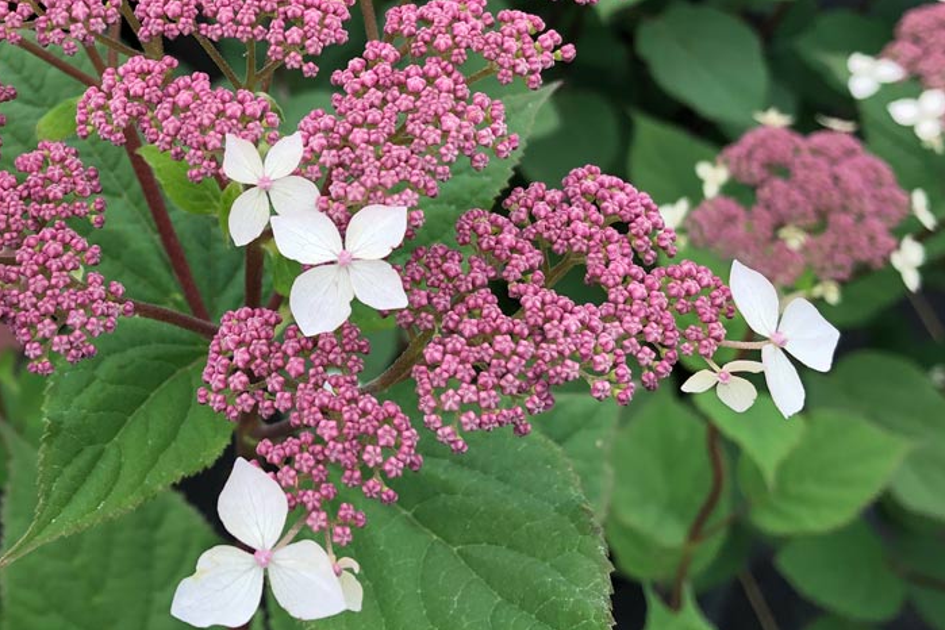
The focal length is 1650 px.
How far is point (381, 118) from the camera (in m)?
0.258
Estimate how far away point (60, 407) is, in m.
0.264
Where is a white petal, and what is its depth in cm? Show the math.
Location: (219, 590)
Opposite edges: (177, 618), (257, 563)
Span in pixels = √((257 − 177)² + (618 − 563)²) = 97 px
True span ≈ 1.5 cm
Distance from the camera = focal length × true span / span in pixels = 1650 × 1.5 / 97 = 25.5 cm
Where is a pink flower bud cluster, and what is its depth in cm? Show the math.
Location: (803, 207)
Opposite edges: (690, 215), (909, 202)
Span in pixels = √((909 − 690)² + (215 − 202)²) = 219 px
True span ≈ 5.6 cm
Distance from the camera = focal length × true span / span in pixels = 1650 × 5.6 / 219 = 42.2 cm
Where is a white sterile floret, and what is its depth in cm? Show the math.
Location: (257, 561)
Opposite edges: (244, 623), (267, 475)
Span in pixels = √((267 − 244)² + (623 − 475)²) = 150 px
True span ≈ 2.3 cm
Distance from the camera = focal length × true span / span in pixels = 1650 × 2.3 / 150 = 25.3 cm
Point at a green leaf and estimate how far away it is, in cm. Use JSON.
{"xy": [488, 571], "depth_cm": 26.4}
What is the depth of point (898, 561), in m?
0.580
